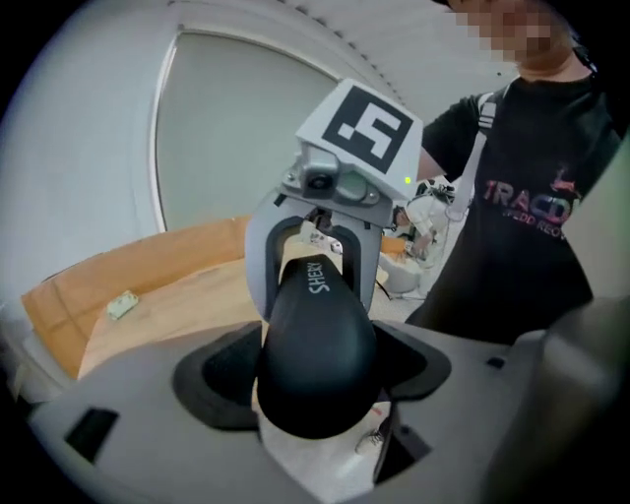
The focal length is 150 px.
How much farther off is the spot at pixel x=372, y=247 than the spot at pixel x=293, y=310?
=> 2.7 centimetres
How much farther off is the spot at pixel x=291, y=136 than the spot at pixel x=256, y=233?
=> 104.0 centimetres
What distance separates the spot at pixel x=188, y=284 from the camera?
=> 61.4 centimetres
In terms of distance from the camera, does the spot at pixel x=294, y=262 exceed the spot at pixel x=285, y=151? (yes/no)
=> no
